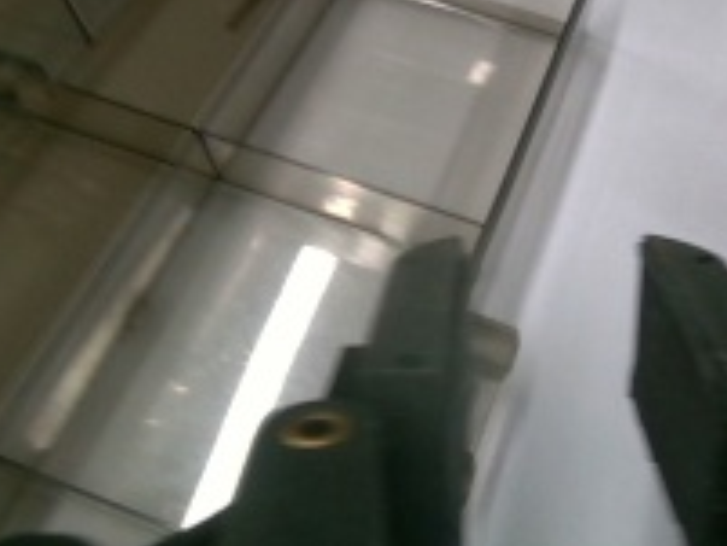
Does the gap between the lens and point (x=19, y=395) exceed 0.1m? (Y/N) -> Y
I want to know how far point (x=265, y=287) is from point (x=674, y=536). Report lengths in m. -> 0.095m
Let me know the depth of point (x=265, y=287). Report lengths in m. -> 0.169m
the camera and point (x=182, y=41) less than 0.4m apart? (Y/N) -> Y
